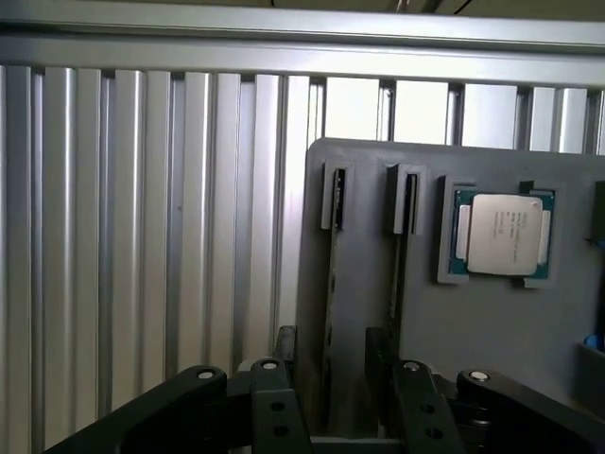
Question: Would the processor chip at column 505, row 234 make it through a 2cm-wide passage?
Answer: No

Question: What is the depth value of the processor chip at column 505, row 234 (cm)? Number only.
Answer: 19.5

